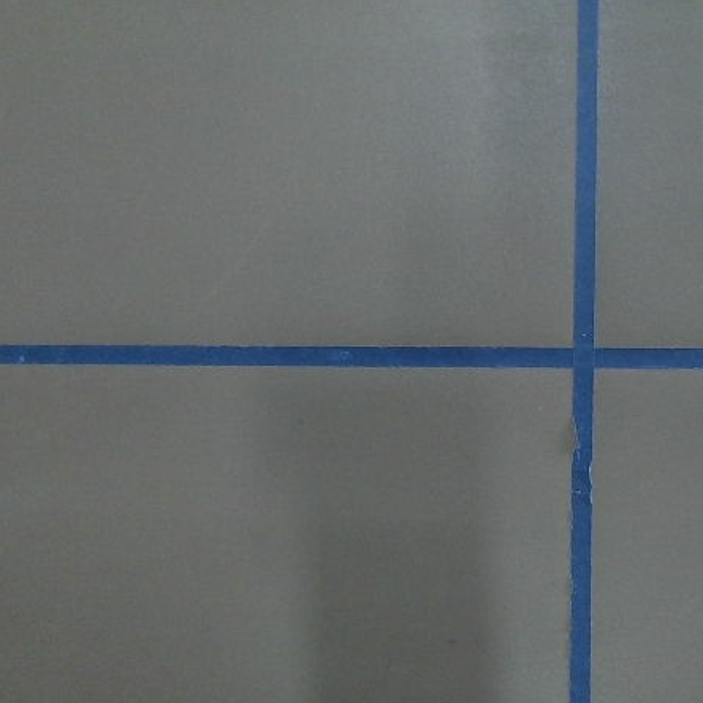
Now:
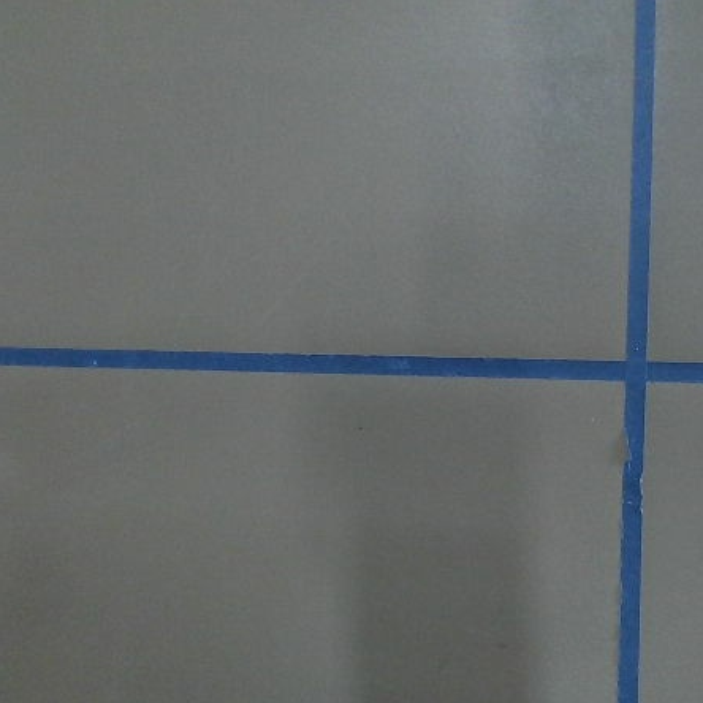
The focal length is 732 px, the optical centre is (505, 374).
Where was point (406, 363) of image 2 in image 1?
[347, 353]
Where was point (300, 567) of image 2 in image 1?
[242, 566]
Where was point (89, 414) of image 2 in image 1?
[18, 412]
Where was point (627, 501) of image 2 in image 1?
[577, 490]
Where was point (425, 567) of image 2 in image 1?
[371, 563]
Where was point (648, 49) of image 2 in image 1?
[591, 26]
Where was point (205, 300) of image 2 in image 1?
[136, 291]
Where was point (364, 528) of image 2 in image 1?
[308, 524]
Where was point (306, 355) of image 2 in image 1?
[244, 347]
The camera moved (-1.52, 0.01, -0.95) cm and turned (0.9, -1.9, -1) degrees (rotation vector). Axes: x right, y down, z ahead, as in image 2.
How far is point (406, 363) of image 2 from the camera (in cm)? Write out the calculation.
Match in image 1: (347, 353)
Lens distortion: small
Without the rotation = (347, 353) rotated by (-0.9, 1.9, 1) degrees = (373, 362)
Shift in x = 373 − 406 = -33 px
Pixels from centre = 373 − 505 = -132 px
Depth = (focal length × move right − pixels from centre × move ahead) / shift = (732 × (-1.52) − (-132) × (-0.95)) / (-33) = (-1112.64 − 125.4) / (-33) = -1238.04 / (-33) = 37.5 cm
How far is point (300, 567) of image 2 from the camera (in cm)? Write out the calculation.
Match in image 1: (242, 566)
Lens distortion: small
Without the rotation = (242, 566) rotated by (-0.9, 1.9, 1) degrees = (265, 572)
Shift in x = 265 − 300 = -35 px
Pixels from centre = 265 − 505 = -240 px
Depth = (focal length × move right − pixels from centre × move ahead) / shift = (732 × (-1.52) − (-240) × (-0.95)) / (-35) = (-1112.64 − 228) / (-35) = -1340.64 / (-35) = 38.3 cm
